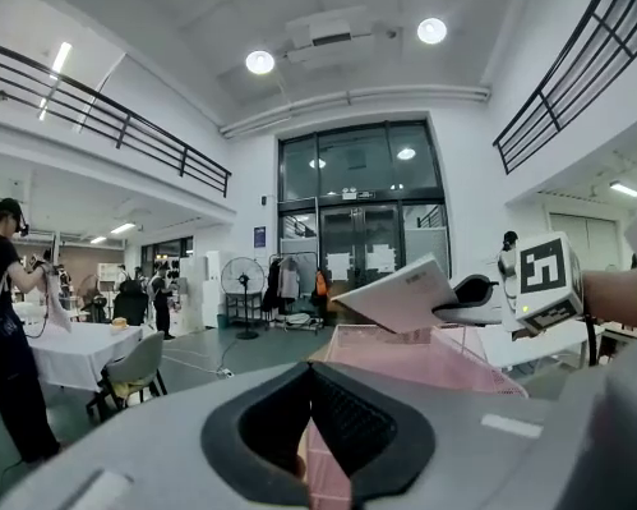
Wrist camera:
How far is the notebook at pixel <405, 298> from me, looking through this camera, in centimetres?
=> 24.7 cm
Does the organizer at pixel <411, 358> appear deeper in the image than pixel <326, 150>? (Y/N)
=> N
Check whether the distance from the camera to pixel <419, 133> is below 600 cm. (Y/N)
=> Y
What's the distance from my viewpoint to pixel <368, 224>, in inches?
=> 146.5 in
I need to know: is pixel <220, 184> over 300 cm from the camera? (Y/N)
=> Y
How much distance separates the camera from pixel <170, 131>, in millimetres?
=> 2625 mm
